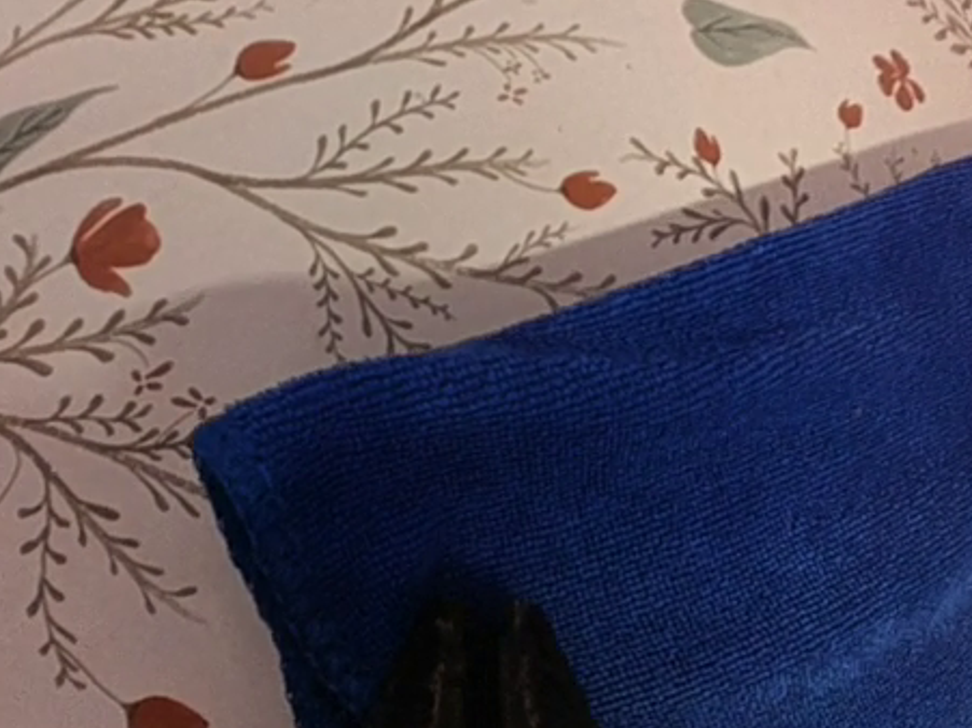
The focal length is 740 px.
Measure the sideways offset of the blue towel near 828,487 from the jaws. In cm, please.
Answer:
right: 5.7 centimetres
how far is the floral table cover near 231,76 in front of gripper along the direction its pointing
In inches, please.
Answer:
~2.4 inches
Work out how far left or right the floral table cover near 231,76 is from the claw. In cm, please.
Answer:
left: 4.4 centimetres
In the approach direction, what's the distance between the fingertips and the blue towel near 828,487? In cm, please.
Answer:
~2.0 centimetres
